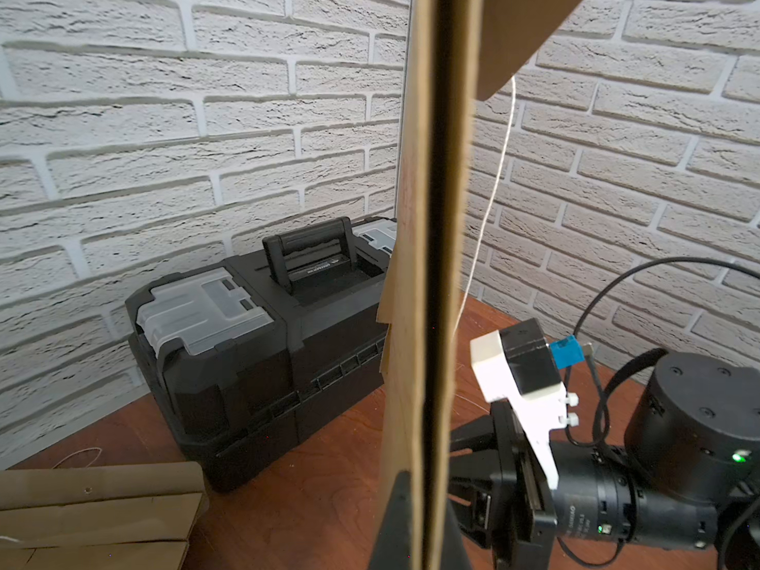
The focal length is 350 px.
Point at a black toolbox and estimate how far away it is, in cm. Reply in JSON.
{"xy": [258, 336], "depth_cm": 35.3}
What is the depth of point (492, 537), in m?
0.236
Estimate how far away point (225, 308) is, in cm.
38.0
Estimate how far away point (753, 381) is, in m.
0.206
